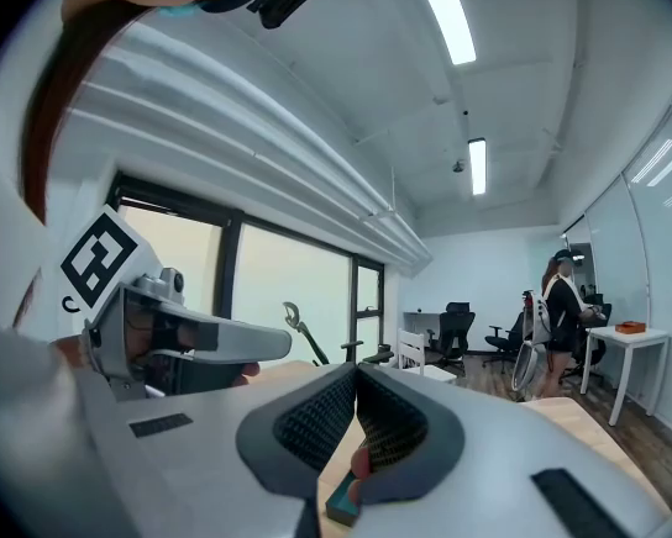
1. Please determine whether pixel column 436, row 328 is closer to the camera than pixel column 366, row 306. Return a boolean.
false
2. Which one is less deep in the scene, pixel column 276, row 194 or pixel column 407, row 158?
pixel column 276, row 194
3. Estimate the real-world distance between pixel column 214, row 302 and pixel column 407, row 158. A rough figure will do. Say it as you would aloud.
three hundred fifteen centimetres
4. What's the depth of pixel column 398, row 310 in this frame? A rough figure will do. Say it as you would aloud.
three hundred twenty centimetres
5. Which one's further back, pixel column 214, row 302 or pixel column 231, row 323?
pixel column 214, row 302
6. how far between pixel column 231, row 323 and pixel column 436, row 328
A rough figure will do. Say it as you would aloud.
four hundred nine centimetres
